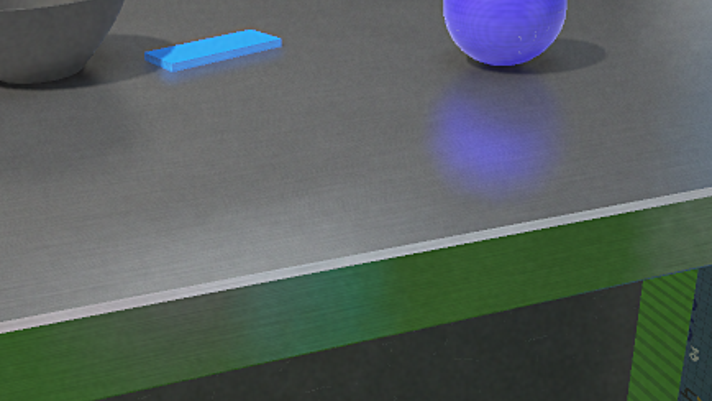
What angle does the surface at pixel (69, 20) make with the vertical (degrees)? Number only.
24
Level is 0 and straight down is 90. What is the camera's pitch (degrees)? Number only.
26
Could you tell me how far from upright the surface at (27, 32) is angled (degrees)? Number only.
28
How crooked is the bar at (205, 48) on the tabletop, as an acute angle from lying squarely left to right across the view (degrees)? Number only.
41
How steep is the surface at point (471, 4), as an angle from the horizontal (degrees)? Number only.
78
